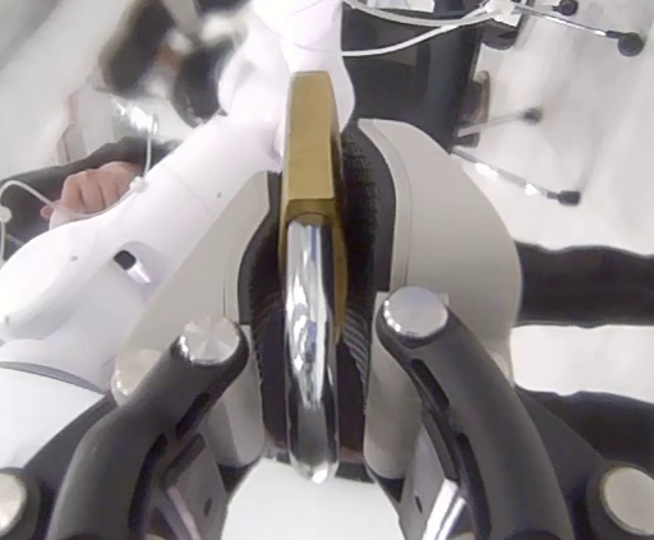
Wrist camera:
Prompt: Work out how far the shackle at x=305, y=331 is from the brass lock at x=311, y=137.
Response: They're about 3.3 cm apart.

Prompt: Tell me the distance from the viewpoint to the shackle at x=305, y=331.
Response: That's 9.4 cm.

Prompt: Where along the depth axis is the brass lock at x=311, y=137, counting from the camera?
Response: That's 10.2 cm.

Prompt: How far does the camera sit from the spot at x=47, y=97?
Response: Around 424.2 cm.

